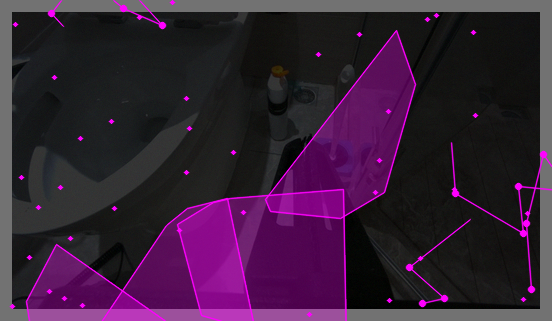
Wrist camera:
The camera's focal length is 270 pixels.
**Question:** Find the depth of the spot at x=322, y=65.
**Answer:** 35.7 in

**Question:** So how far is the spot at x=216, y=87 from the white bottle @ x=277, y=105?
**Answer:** 11.7 in

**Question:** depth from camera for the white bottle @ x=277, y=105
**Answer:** 27.5 in

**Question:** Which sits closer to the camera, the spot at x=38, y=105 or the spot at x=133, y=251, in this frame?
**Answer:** The spot at x=38, y=105

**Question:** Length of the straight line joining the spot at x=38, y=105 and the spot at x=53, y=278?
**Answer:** 20.7 in

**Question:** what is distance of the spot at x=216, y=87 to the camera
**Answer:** 16.5 in

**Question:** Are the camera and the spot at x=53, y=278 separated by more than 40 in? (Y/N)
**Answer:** N

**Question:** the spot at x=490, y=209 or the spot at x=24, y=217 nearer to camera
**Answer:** The spot at x=24, y=217

